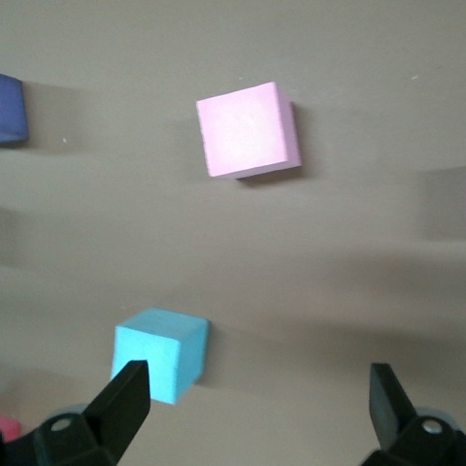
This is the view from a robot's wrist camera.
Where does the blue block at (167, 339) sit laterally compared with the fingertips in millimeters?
left by 91
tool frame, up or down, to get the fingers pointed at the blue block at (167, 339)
down
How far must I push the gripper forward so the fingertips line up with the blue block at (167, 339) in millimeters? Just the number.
153
